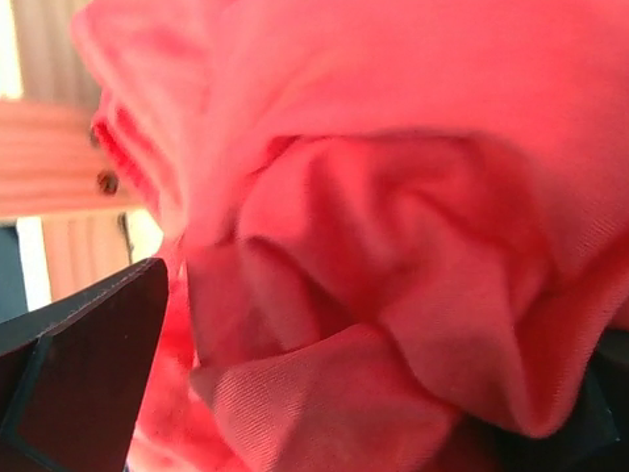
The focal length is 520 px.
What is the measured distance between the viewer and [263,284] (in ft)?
0.364

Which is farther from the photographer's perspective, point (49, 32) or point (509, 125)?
point (49, 32)

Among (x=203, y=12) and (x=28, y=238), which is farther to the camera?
(x=28, y=238)

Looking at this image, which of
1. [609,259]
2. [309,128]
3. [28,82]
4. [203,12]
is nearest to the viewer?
[609,259]

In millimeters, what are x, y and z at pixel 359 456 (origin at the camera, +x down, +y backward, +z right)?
(40, -94, 8)

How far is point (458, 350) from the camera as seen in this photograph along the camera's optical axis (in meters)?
0.091

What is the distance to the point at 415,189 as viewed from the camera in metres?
0.102

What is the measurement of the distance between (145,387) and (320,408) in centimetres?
6.2

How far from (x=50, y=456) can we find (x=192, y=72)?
116mm

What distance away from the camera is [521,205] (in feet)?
0.304

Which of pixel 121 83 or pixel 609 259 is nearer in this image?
pixel 609 259

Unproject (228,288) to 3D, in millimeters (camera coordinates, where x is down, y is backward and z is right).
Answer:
(12, -117, -19)

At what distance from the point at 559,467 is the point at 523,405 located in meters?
0.014

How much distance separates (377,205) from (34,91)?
0.600 ft

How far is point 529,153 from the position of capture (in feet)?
0.296

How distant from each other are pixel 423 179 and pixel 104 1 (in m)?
0.147

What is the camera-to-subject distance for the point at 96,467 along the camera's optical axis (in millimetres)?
110

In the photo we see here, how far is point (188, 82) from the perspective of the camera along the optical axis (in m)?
0.164

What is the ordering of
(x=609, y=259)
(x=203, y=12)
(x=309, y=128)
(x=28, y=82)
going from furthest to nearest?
(x=28, y=82), (x=203, y=12), (x=309, y=128), (x=609, y=259)

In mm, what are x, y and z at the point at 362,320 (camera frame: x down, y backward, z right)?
(17, -103, 10)

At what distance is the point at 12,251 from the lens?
1.040 feet

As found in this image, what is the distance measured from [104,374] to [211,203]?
44 mm

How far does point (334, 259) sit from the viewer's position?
0.104 meters
